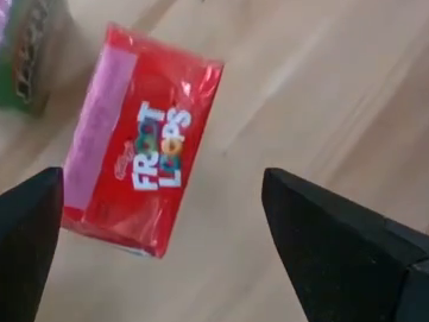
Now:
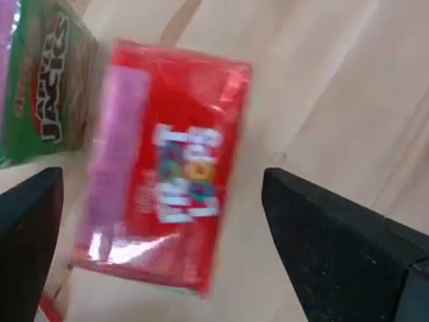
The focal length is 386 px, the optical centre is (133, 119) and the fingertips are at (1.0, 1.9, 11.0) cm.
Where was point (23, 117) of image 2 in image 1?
[8, 64]
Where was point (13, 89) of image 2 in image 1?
[8, 35]
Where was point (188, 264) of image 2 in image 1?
[150, 228]
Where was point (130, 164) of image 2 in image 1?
[110, 134]
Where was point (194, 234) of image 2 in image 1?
[159, 202]
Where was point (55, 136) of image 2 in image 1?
[25, 95]
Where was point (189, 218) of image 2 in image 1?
[157, 187]
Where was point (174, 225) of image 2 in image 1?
[143, 192]
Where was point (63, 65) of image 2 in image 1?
[44, 30]
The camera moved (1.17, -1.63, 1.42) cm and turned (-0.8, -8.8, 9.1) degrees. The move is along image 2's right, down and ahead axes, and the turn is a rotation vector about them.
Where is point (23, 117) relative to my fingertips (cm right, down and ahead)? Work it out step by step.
In image 1: (8, 64)
Lens distortion: small
Without the rotation = (8, 64) rotated by (0.8, 8.8, -9.1) degrees = (63, 76)
Parallax in y = 76 - 117 = -41 px
Pixels from centre = 76 - 119 = -43 px
Depth = (focal length * move down - pixels from centre * move ahead) / parallax = (386 * (-1.63) - (-43) * 1.42) / (-41) = (-629.18 - (-61.06)) / (-41) = -568.12 / (-41) = 13.9 cm
Right of the camera = (x - centre x) * depth / focal length = (23 - 133) * 13.9 / 386 = -4.0 cm
Down from the camera = (y - centre y) * depth / focal length = (117 - 119) * 13.9 / 386 = -0.1 cm
From the fingertips = (right, down, depth) - fingertips = (-4.0, -0.1, 13.9) - (1.0, 1.9, 11.0) = (-5.0, -2.0, 2.9) cm
Between the fingers? no
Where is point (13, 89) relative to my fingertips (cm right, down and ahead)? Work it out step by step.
In image 1: (8, 35)
Lens distortion: small
Without the rotation = (8, 35) rotated by (0.8, 8.8, -9.1) degrees = (59, 48)
Parallax in x = 59 - 13 = 46 px
Pixels from centre = 59 - 133 = -74 px
Depth = (focal length * move right - pixels from centre * move ahead) / parallax = (386 * 1.17 - (-74) * 1.42) / 46 = (451.62 - (-105.08)) / 46 = 556.7 / 46 = 12.1 cm
Right of the camera = (x - centre x) * depth / focal length = (13 - 133) * 12.1 / 386 = -3.8 cm
Down from the camera = (y - centre y) * depth / focal length = (89 - 119) * 12.1 / 386 = -0.9 cm
From the fingertips = (right, down, depth) - fingertips = (-3.8, -0.9, 12.1) - (1.0, 1.9, 11.0) = (-4.8, -2.8, 1.1) cm
Between the fingers? no
